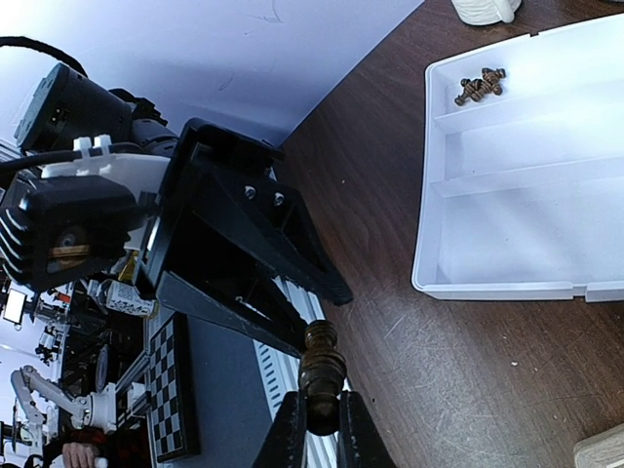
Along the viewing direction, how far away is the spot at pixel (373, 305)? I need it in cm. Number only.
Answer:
34.0
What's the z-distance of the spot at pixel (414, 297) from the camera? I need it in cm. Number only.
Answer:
31.0
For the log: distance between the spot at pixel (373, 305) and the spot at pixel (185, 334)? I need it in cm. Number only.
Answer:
41.5
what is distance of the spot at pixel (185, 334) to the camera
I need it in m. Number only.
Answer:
0.584
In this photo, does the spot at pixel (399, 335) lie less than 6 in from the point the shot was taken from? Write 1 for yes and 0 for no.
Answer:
0
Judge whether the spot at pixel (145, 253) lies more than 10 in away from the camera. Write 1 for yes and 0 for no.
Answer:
0
